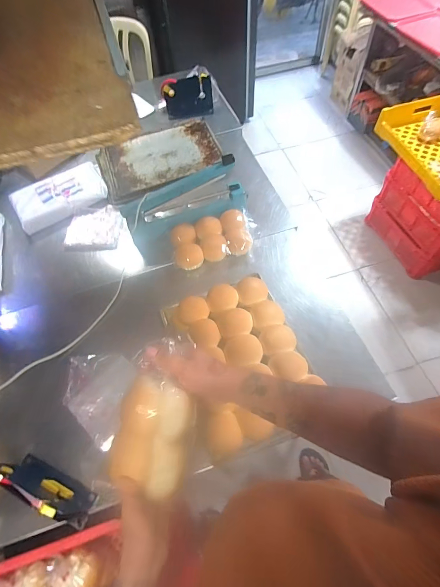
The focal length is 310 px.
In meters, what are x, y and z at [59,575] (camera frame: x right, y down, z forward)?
(-0.343, 0.602, 0.658)

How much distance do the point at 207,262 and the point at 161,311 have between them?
21.9 cm

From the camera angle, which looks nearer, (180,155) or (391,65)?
(180,155)

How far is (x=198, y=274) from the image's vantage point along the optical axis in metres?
1.008

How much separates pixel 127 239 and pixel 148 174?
0.284 metres

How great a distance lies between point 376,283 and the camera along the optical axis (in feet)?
5.714

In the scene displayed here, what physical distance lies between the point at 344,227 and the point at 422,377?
1.001 meters

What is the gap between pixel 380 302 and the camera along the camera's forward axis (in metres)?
1.708

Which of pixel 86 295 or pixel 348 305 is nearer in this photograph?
pixel 86 295

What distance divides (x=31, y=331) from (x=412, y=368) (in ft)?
5.311

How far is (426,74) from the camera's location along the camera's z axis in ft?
6.610

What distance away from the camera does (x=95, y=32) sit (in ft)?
0.896

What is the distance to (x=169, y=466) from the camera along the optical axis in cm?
40.3

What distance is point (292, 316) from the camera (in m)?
0.931

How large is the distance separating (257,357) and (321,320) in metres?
0.251

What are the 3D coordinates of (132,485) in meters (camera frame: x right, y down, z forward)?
(-0.112, 0.244, 0.394)

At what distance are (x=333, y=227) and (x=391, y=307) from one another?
2.105 ft

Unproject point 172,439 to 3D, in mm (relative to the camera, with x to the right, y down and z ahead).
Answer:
(-62, 191, 404)

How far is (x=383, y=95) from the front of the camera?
7.023ft

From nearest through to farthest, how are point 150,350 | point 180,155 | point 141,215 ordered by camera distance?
point 150,350
point 141,215
point 180,155

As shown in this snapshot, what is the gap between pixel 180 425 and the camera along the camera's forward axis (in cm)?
40.9

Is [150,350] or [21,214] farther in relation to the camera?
[21,214]

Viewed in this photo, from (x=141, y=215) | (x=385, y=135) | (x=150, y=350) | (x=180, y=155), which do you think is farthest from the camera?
(x=385, y=135)
